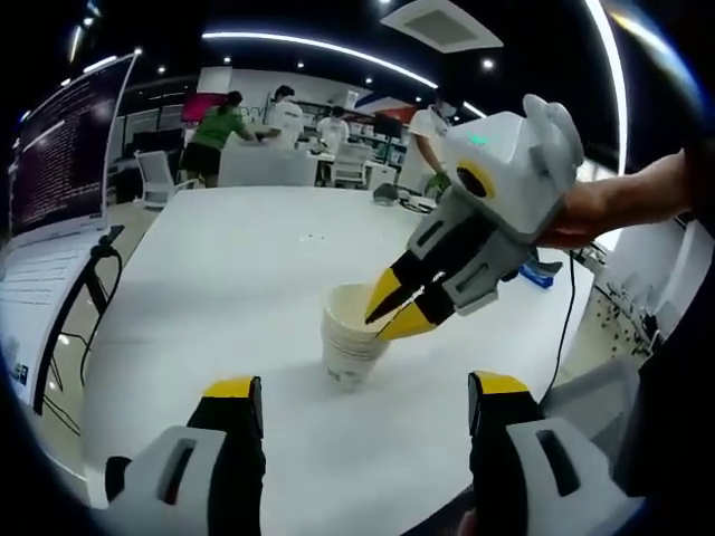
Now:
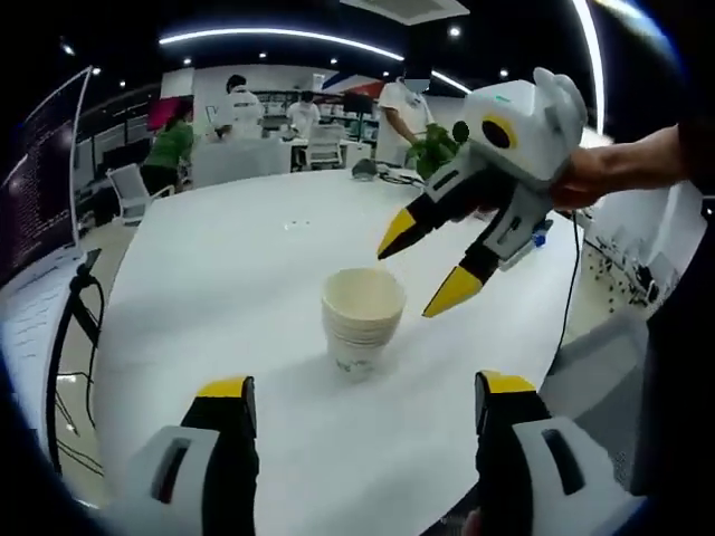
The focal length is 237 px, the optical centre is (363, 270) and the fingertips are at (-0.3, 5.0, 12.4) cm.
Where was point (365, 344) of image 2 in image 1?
[359, 356]
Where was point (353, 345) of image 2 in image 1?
[347, 356]
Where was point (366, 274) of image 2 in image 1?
[366, 289]
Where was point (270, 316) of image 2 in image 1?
[275, 319]
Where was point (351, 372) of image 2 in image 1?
[341, 381]
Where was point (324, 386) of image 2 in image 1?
[315, 393]
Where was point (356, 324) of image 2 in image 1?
[355, 335]
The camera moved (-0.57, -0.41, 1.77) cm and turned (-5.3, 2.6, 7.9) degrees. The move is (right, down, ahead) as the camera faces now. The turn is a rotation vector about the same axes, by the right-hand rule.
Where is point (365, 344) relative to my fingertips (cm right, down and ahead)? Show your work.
In image 1: (359, 356)
Lens distortion: too large to triangulate
Depth ≈ 20.7 cm
Right of the camera ≈ 0.2 cm
Down from the camera ≈ 6.7 cm
Offset = (right, down, depth) - fingertips = (0.2, 6.7, 20.7) - (-0.3, 5.0, 12.4) = (0.5, 1.7, 8.3) cm
Would the fingertips close on that exact spot? no
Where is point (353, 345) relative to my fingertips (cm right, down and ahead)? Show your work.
In image 1: (347, 356)
Lens distortion: too large to triangulate
Depth ≈ 20.9 cm
Right of the camera ≈ -0.9 cm
Down from the camera ≈ 6.9 cm
Offset = (right, down, depth) - fingertips = (-0.9, 6.9, 20.9) - (-0.3, 5.0, 12.4) = (-0.6, 1.9, 8.5) cm
Would the fingertips close on that exact spot? no
